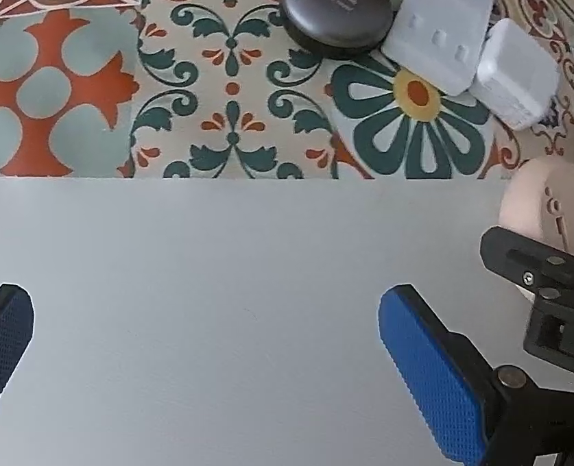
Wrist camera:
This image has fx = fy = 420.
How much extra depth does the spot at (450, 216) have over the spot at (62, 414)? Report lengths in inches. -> 1.4
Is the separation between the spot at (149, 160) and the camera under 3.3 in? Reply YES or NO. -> NO
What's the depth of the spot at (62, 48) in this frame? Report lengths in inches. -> 6.7
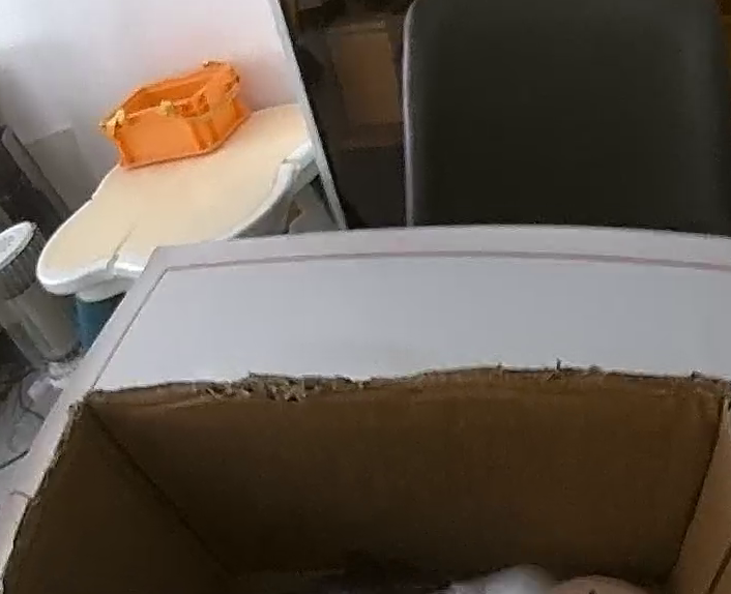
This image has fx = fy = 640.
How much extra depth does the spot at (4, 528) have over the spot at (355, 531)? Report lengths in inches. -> 5.7
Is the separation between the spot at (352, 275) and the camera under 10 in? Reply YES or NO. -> NO
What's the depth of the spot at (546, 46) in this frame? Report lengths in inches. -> 26.7
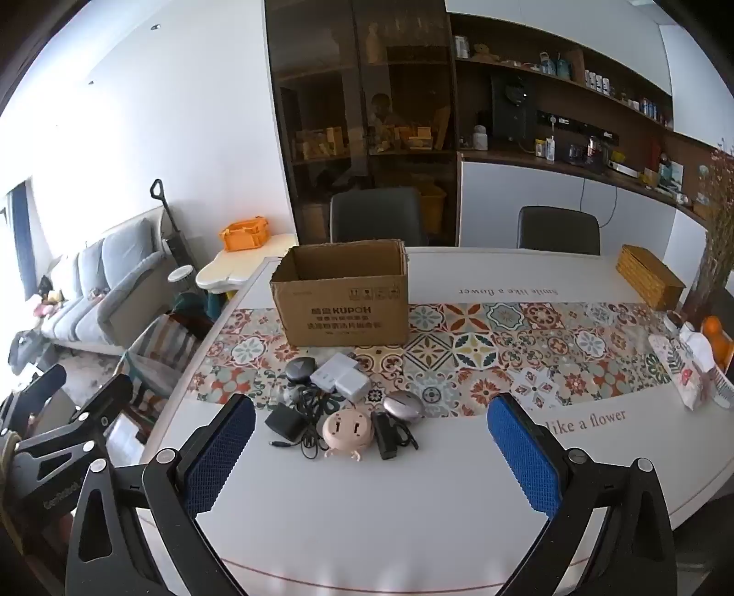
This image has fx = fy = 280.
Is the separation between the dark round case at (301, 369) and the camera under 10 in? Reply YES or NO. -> NO
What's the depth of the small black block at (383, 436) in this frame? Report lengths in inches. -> 14.1
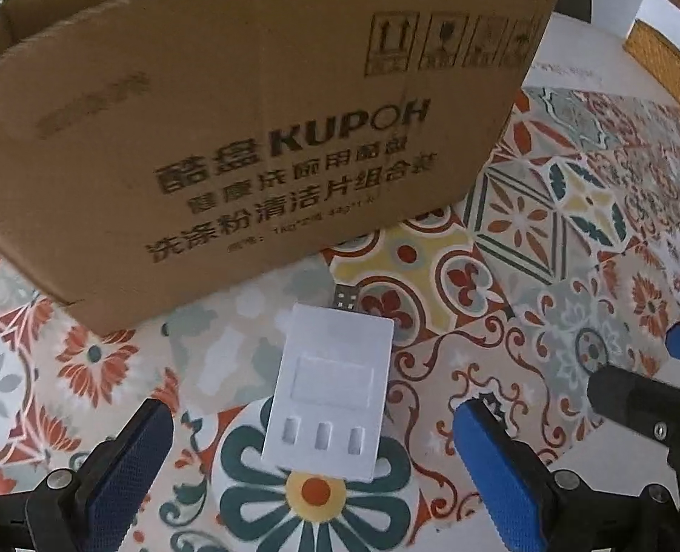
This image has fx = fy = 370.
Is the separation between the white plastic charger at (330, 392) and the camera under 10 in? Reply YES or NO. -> YES
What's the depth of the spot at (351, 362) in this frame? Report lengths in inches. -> 6.3
